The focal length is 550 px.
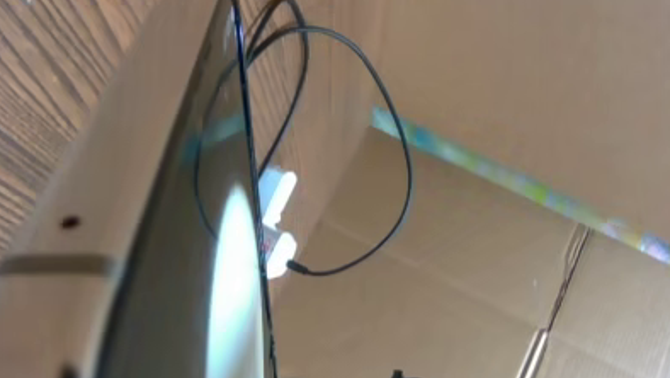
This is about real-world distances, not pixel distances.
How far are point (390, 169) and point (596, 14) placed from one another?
0.497m

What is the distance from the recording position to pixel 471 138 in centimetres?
98.5

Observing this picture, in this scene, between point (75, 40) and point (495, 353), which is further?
point (495, 353)

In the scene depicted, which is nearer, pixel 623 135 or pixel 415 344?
pixel 623 135

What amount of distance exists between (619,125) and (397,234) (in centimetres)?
40.7

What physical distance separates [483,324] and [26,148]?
877 mm

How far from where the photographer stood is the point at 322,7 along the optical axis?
1.635 feet

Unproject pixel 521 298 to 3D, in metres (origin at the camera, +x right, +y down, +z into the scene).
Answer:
(0.327, 0.194, 0.984)

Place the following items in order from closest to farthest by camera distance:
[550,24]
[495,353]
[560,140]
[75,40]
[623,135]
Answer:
[75,40] < [550,24] < [623,135] < [560,140] < [495,353]

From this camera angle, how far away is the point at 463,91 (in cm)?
86.8

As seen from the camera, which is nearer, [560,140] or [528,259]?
[560,140]

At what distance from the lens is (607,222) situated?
1019 millimetres

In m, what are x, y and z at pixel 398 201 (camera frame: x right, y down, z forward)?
(0.117, 0.024, 1.041)

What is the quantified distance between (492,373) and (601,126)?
44.1cm

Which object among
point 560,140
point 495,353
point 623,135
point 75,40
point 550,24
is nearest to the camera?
point 75,40

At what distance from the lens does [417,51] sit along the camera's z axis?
0.834 metres

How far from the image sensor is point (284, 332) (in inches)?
37.36

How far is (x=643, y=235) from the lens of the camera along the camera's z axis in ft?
3.300

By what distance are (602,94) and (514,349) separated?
45.8 cm

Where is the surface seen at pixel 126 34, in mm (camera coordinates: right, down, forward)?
(-97, -72, 254)

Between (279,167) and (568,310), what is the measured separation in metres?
0.649

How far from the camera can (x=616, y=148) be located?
82.4cm

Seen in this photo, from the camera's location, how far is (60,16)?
21.0cm
